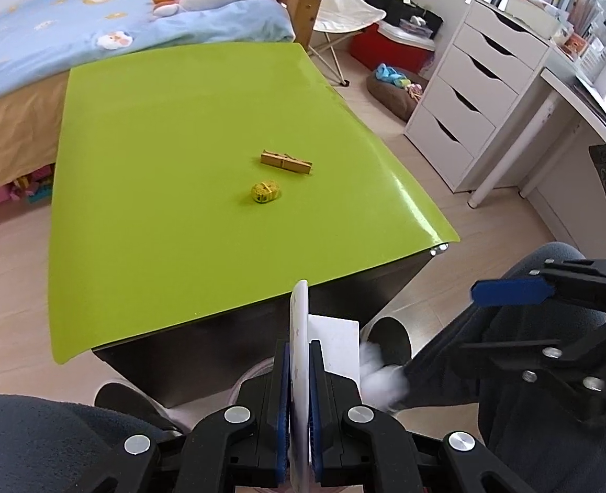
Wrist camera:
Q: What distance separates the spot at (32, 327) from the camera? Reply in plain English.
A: Maybe 20.2 inches.
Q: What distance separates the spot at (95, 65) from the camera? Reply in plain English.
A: Maybe 18.1 inches.
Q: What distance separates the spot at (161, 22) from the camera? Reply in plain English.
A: Maybe 20.8 inches.
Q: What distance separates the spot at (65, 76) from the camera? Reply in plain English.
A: Maybe 18.1 inches.
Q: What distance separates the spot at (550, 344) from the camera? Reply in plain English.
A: Maybe 4.1 inches.
